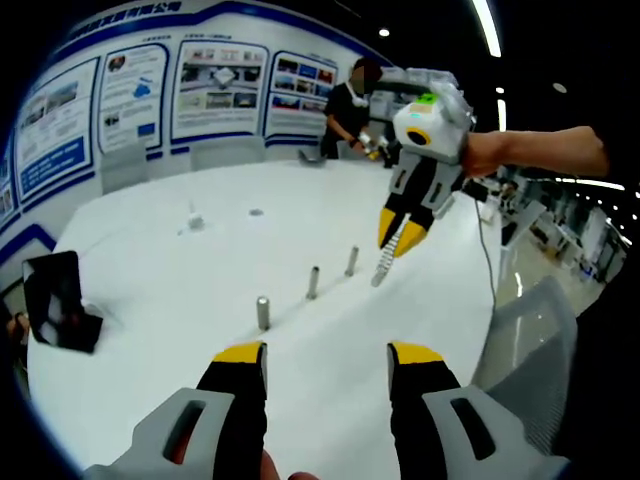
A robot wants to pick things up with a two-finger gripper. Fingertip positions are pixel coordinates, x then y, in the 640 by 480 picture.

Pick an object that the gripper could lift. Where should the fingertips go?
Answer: [[251, 314], [276, 316]]

